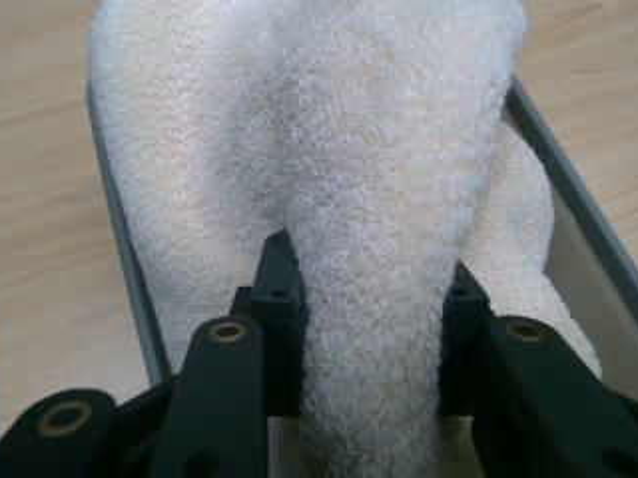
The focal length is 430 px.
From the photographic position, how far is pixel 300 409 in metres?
0.08

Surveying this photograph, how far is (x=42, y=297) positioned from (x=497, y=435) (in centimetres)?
26.9

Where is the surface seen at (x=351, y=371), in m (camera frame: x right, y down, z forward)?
(0.006, 0.023, 0.075)

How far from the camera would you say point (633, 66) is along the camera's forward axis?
0.33 m

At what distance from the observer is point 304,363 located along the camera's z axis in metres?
0.08

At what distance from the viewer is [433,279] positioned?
3.02 inches

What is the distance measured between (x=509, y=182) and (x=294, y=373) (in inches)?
2.88

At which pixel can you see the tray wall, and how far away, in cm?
(583, 214), 18.9 cm

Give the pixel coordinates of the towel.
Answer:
(363, 200)

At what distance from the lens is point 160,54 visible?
11.9 centimetres

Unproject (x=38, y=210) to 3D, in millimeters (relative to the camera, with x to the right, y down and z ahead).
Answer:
(-181, -19, 274)

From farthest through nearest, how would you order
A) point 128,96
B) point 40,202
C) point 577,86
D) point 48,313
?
point 577,86 → point 40,202 → point 48,313 → point 128,96

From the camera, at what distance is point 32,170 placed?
28.3cm

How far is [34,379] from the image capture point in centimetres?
23.9

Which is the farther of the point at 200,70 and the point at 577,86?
the point at 577,86

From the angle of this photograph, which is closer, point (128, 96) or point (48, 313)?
point (128, 96)

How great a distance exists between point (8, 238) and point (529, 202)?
0.29 m

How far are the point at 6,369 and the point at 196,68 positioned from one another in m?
0.23

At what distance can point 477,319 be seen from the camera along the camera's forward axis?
0.254 ft
